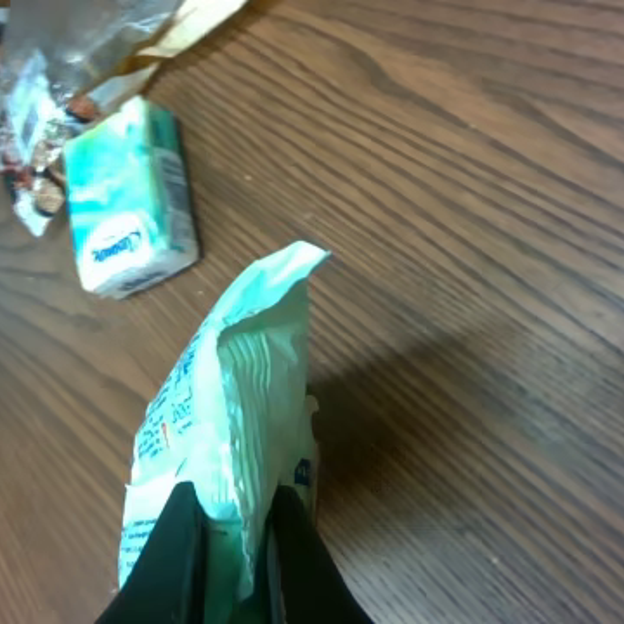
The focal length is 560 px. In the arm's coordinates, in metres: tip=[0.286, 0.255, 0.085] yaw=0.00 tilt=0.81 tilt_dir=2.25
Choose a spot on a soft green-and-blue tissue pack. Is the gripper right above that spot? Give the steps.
Soft green-and-blue tissue pack: at (222, 434)
Going straight down, the gripper lands at: (425, 468)
Gap right in the image ≈ 0.001 m
Gap up in the image ≈ 0.014 m
Image right, in the arm's axes = (cos(yaw), sin(yaw)) = (cos(0.00), sin(0.00)) = (1.000, 0.000)
Image up, in the arm's axes = (-sin(yaw), cos(yaw)) = (0.000, 1.000)
Move = gap right × image right + gap up × image up = 0.001 × (1.000, 0.000) + 0.014 × (0.000, 1.000) = (0.001, 0.014) m
Goal = tip + move = (0.286, 0.255) + (0.001, 0.014) = (0.287, 0.269) m
Length of the move = √(0.001² + 0.014²) = 0.014 m
Lined up (within 0.02 m)? 0.014 < 0.02, so yes
